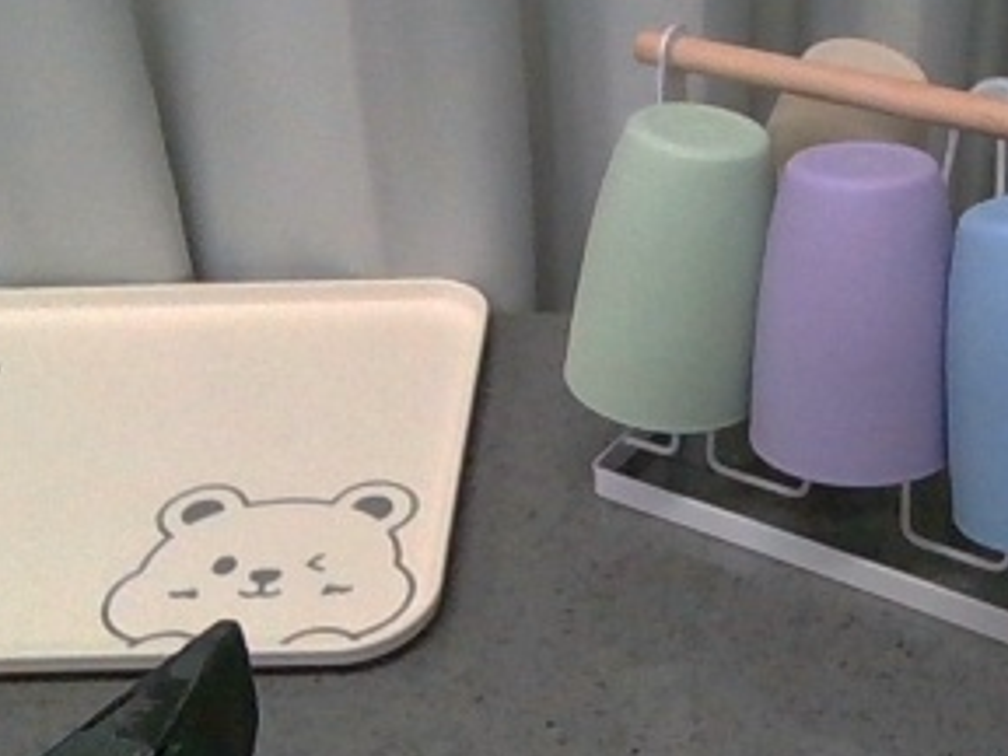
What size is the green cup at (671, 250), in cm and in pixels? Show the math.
Real size ~ 12.0 cm
Endpoints: (651, 427), (689, 104)
Apparent size = sqrt((689 - 651)**2 + (427 - 104)**2) = 325 px
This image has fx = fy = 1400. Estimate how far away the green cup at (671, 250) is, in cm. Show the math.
Distance from the camera = focal length * real size / apparent size = 1400 * 12.0 / 325 = 51.7 cm
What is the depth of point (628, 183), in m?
0.496
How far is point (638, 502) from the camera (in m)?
0.576
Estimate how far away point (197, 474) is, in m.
0.599
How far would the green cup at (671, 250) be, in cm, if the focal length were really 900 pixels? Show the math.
Distance from the camera = focal length * real size / apparent size = 900 * 12.0 / 325 = 33.2 cm
